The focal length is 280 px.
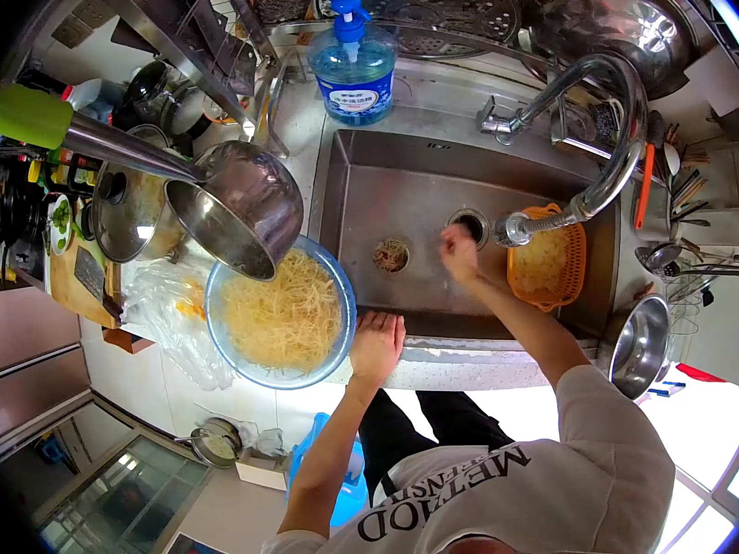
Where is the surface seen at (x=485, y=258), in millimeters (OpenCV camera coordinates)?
(314, -49, 726)

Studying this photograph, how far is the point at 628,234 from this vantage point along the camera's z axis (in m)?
0.459

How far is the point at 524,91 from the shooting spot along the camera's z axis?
0.413m

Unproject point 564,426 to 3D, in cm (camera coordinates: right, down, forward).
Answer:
(21.2, 16.9, 22.5)

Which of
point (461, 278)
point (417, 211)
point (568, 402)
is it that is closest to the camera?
point (568, 402)

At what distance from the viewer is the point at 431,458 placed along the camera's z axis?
460 mm

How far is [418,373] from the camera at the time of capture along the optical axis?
0.493m

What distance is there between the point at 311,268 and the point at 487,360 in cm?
36.1

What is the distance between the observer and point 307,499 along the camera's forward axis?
0.304 m

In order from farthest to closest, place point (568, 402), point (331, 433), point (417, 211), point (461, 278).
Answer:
1. point (417, 211)
2. point (461, 278)
3. point (331, 433)
4. point (568, 402)

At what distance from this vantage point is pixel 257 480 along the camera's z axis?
3.634 ft

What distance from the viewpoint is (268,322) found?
0.369 meters

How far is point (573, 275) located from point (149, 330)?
1.015 meters

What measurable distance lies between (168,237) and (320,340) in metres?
0.333

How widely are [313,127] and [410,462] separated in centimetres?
66.9

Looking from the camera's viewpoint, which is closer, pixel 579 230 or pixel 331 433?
pixel 331 433

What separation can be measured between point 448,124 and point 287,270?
376mm

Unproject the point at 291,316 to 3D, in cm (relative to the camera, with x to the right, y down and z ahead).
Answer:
(-10.8, 5.4, 38.1)

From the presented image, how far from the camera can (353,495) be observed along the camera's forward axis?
862 mm

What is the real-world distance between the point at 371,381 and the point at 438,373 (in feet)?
0.436

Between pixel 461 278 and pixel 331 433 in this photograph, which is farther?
pixel 461 278

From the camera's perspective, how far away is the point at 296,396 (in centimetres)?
135.4
